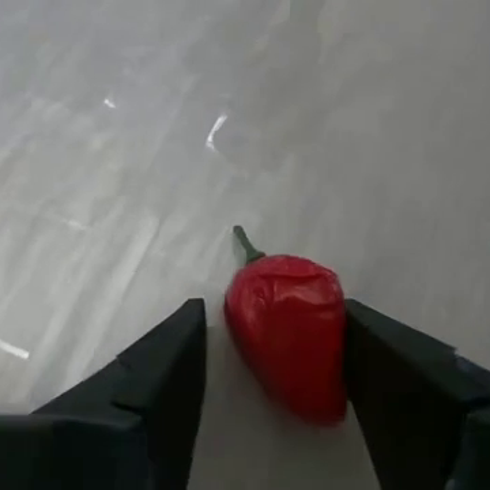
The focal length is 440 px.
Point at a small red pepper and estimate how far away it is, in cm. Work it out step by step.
Location: (283, 301)
Endpoints: (230, 326), (345, 325)
Apparent span = √((345 − 230)² + (326 − 325)²) = 115 px
True span ≈ 2.5 cm
Depth = focal length × true span / apparent span = 440 × 2.5 / 115 = 9.6 cm
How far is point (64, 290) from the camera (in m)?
0.108
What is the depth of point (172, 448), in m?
0.073
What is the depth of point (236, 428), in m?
0.103
